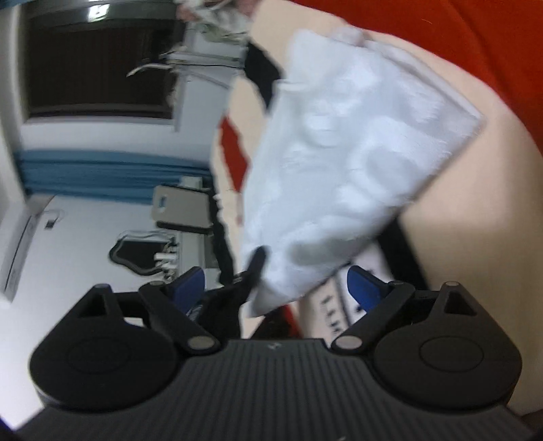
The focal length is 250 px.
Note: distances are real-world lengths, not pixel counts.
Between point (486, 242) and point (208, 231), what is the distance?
1.378m

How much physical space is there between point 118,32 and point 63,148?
102.5 centimetres

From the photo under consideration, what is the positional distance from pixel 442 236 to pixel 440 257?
1.4 centimetres

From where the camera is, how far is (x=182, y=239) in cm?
144.7

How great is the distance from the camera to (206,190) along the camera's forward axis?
160.7 cm

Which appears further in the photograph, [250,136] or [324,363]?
[250,136]

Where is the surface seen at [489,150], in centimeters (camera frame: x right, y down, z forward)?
(11.4, -3.2, 9.7)

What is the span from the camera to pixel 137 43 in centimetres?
123.2

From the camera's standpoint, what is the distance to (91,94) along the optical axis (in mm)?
1343

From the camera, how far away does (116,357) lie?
43 mm

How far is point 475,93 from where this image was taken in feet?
0.322

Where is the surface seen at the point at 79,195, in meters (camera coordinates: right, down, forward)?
(-1.639, -0.127, 1.635)

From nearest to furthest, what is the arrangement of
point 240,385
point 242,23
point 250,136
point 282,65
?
point 240,385 → point 282,65 → point 250,136 → point 242,23

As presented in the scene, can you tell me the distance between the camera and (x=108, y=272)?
1.470 m

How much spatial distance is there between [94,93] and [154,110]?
527 millimetres

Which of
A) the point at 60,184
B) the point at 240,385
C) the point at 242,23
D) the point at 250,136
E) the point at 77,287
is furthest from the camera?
the point at 60,184

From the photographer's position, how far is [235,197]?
1.709ft

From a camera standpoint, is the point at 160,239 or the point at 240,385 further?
the point at 160,239

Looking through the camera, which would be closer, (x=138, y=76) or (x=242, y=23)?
(x=242, y=23)

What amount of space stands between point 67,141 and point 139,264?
1.166 metres

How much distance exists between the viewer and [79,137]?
147.3cm

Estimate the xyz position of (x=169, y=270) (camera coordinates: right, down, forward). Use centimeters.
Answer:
(-70.8, 39.7, 154.3)

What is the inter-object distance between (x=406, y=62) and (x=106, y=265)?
1.960 m
